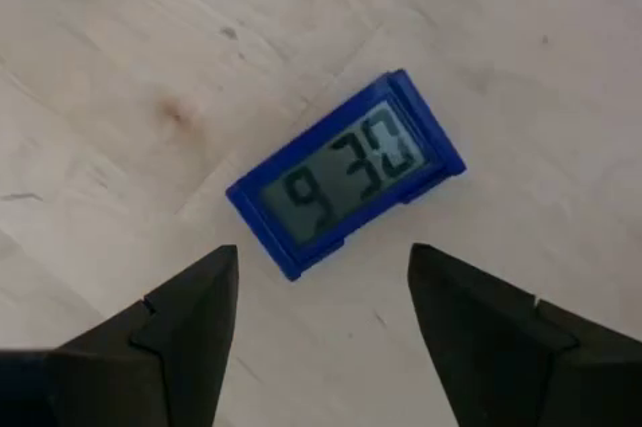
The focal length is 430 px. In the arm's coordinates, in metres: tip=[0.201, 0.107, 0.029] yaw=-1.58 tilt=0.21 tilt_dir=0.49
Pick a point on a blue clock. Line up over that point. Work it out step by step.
Blue clock: at (347, 192)
Going straight down, the gripper lands at: (324, 223)
Gap right in the picture ≈ 0.008 m
Gap up in the picture ≈ 0.010 m
Picture right, in the arm's axes = (cos(yaw), sin(yaw)) = (cos(-1.58), sin(-1.58)) = (-0.009, -1.000)
Picture up, in the arm's axes = (-sin(yaw), cos(yaw)) = (1.000, -0.009)
Move = gap right * picture right + gap up * picture up = 0.008 * (-0.009, -1.000) + 0.010 * (1.000, -0.009) = (0.010, -0.008) m
Target = tip + move = (0.201, 0.107) + (0.010, -0.008) = (0.211, 0.099) m
Length of the move = sqrt(0.010^2 + (-0.008)^2) = 0.013 m
Lined up before moving (within 0.02 m)? 0.013 < 0.02, so yes
